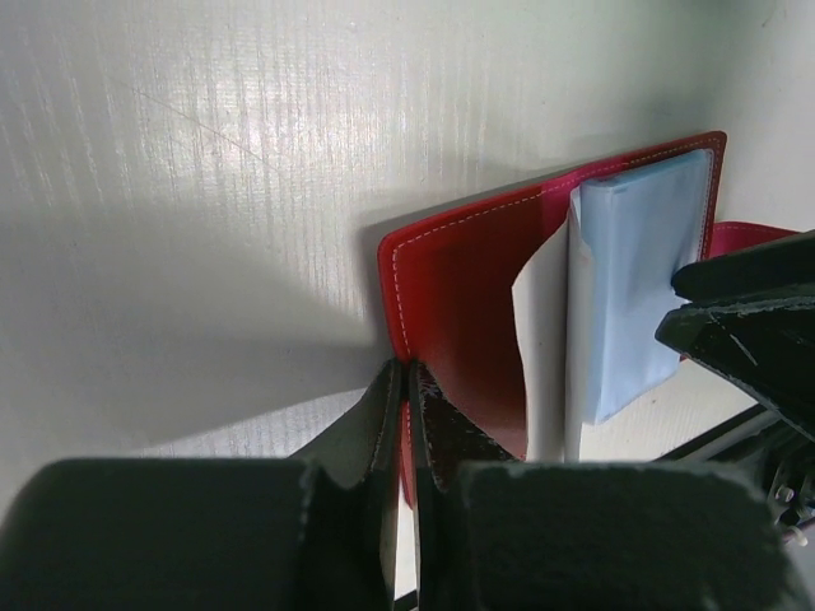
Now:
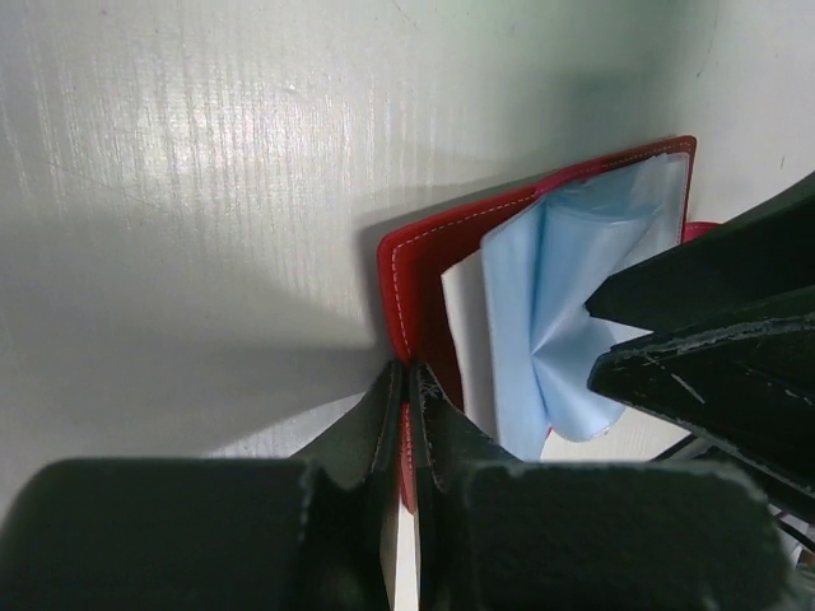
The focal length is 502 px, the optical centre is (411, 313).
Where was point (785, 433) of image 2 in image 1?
out of view
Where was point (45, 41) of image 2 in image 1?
out of view
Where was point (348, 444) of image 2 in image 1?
on the gripper
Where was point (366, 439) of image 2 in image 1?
on the gripper
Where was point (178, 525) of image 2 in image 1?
on the gripper
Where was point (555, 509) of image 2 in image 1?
on the gripper
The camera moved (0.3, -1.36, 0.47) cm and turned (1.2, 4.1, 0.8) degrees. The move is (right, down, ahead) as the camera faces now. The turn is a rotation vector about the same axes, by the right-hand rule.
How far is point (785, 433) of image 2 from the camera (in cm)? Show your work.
In image 1: out of view, so can't triangulate
Depth by eye ≈ 12.1 cm
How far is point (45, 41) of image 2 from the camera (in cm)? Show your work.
In image 1: out of view, so can't triangulate
Depth by eye ≈ 7.8 cm
